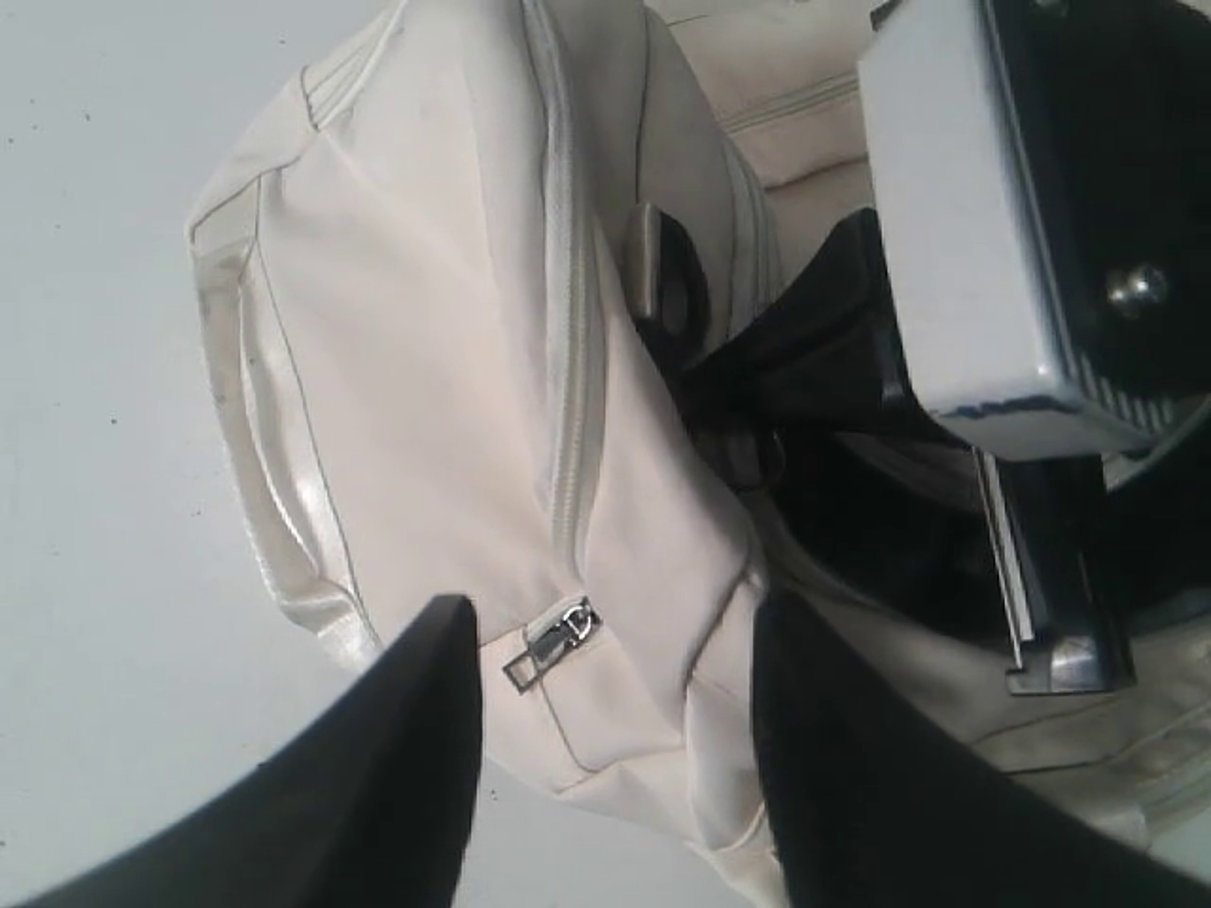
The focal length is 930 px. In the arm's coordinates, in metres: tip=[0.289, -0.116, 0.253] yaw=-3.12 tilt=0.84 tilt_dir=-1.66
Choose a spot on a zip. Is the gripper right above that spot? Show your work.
Zip: pixel (578, 623)
Where the gripper would land: (524, 811)
Offset right in the picture ≈ 0.012 m
Offset up in the picture ≈ 0.050 m
Picture right, in the arm's axes = (cos(yaw), sin(yaw)) = (cos(-3.12), sin(-3.12)) = (-1.000, -0.022)
Picture up, in the arm's axes = (-sin(yaw), cos(yaw)) = (0.022, -1.000)
Move = offset right × picture right + offset up × picture up = 0.012 × (-1.000, -0.022) + 0.050 × (0.022, -1.000) = (-0.011, -0.050) m
New position = tip + move = (0.289, -0.116) + (-0.011, -0.050) = (0.278, -0.166) m
Length of the move = √((-0.011)² + (-0.050)²) = 0.051 m
Lined up (within 0.02 m)? 0.051 ≥ 0.02, so no
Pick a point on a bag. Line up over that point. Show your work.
Bag: pixel (447, 415)
Where the gripper would land: (524, 811)
Offset right in the picture ≈ -0.035 m
Offset up in the picture ≈ 0.116 m
Picture right, in the arm's axes = (cos(yaw), sin(yaw)) = (cos(-3.12), sin(-3.12)) = (-1.000, -0.022)
Picture up, in the arm's axes = (-sin(yaw), cos(yaw)) = (0.022, -1.000)
Move = offset right × picture right + offset up × picture up = -0.035 × (-1.000, -0.022) + 0.116 × (0.022, -1.000) = (0.038, -0.115) m
New position = tip + move = (0.289, -0.116) + (0.038, -0.115) = (0.327, -0.231) m
Length of the move = √(0.038² + (-0.115)²) = 0.121 m
Lined up before the move (within 0.02 m)? 0.121 ≥ 0.02, so no
